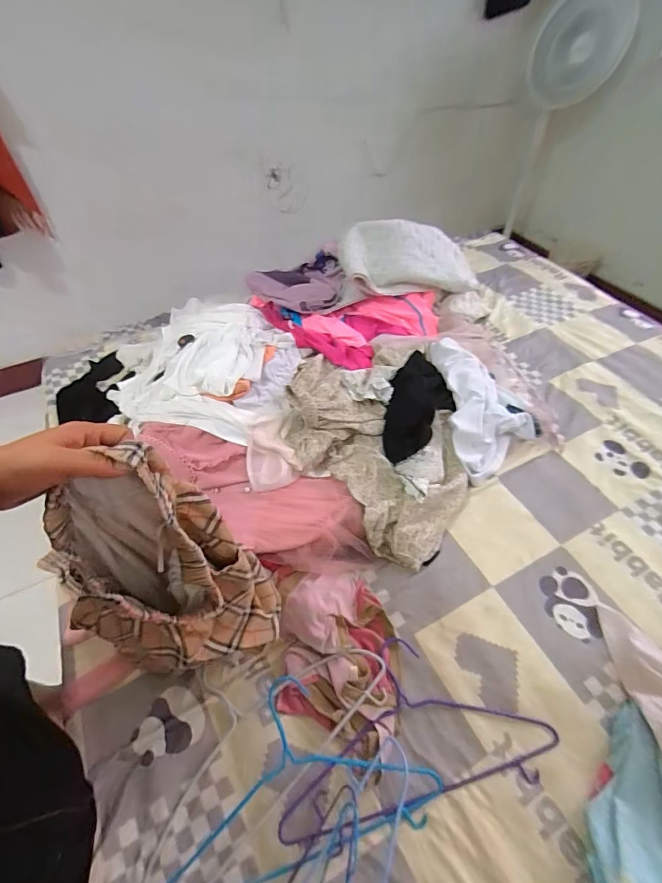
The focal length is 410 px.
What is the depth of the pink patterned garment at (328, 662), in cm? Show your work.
Opposite edges: (349, 566), (351, 755)
True size ≈ 31.8 cm
Apparent size = √((351 - 349)² + (755 - 566)²) = 189 px
Depth = focal length × true size / apparent size = 410 × 31.8 / 189 = 69.0 cm
